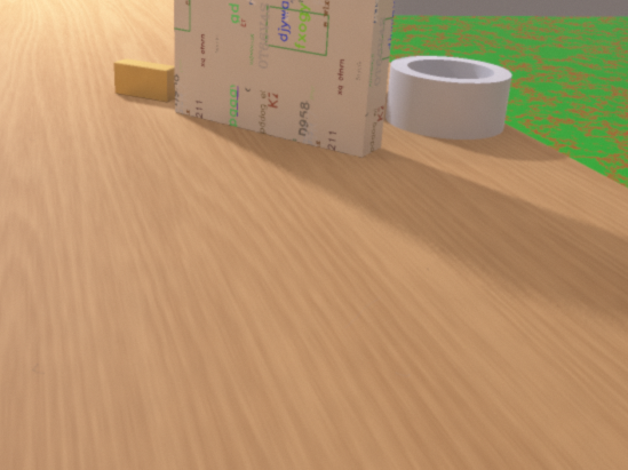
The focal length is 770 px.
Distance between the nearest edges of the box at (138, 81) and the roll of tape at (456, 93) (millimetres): 192 mm
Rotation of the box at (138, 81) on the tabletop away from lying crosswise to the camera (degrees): 22°
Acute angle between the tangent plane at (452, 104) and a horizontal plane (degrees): 90°
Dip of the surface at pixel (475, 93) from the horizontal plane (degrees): 90°
